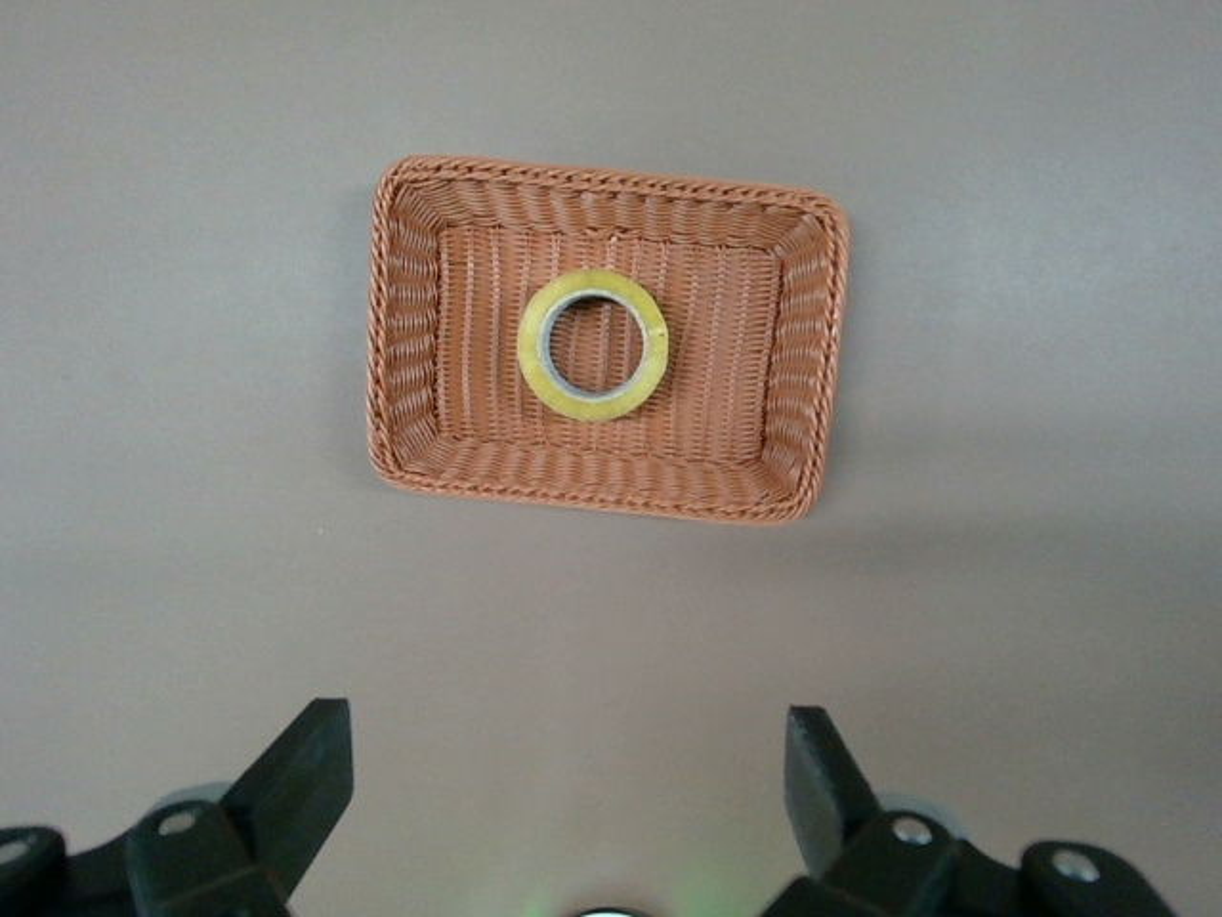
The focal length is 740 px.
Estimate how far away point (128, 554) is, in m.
0.646
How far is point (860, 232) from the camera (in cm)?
58.9
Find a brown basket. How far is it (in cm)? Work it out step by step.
Pixel: (739, 262)
Edge pixels: (371, 317), (835, 362)
Size in the image = sqrt((835 - 371)^2 + (362 - 317)^2) = 466 px
Actual size: about 34.4 cm
Depth = focal length * actual size / size in the image = 740 * 34.4 / 466 = 54.6 cm
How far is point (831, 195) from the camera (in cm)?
58.5
